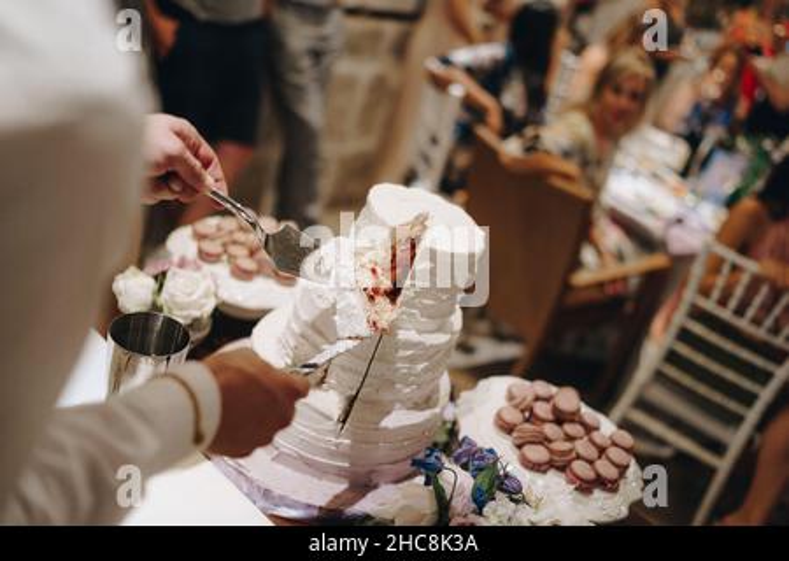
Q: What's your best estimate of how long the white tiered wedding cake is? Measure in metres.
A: 0.38
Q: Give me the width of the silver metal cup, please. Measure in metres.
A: 0.10
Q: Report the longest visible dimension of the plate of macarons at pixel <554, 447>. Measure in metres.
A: 0.24
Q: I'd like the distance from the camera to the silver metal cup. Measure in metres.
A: 1.38
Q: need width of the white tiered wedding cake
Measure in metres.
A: 0.21
